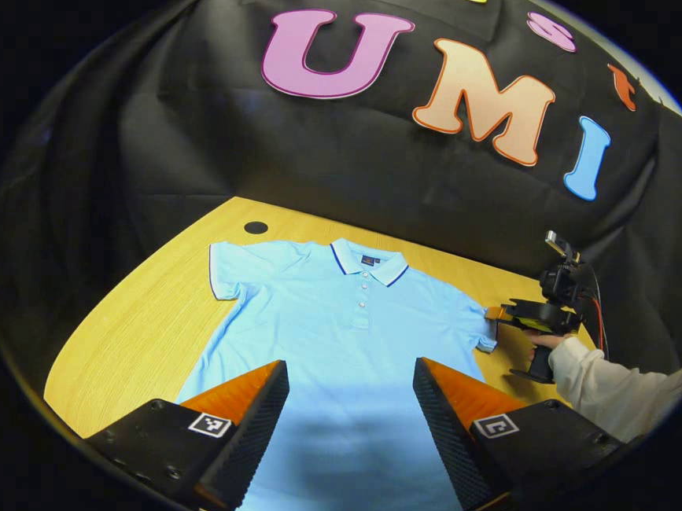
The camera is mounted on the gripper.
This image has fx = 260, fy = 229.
Question: Estimate depth: the point at (475,350).
Answer: 35.6 centimetres

Question: What distance separates the point at (167,129) from the camera?
Answer: 46.1 centimetres

Question: Which object has the greater depth, the point at (481,141) or the point at (385,376)?
Answer: The point at (481,141)

Question: Range to the point at (386,443)?
Answer: 19.6 centimetres

